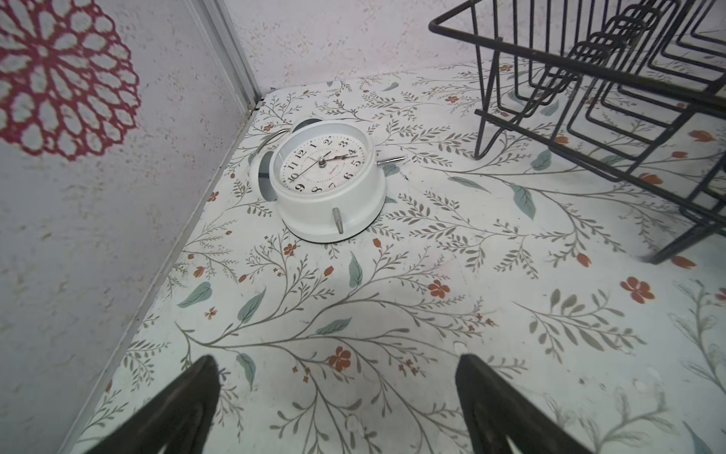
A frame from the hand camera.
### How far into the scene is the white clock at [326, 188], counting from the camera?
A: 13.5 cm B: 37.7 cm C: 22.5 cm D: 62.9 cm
C: 22.5 cm

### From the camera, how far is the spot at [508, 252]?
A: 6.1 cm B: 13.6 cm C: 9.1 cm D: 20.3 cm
D: 20.3 cm

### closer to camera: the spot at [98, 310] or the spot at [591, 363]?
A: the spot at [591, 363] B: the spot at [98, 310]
A: the spot at [591, 363]

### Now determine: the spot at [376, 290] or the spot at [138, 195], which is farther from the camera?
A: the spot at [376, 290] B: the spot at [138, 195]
B: the spot at [138, 195]

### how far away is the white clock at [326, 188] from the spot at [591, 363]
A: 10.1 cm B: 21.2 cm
B: 21.2 cm

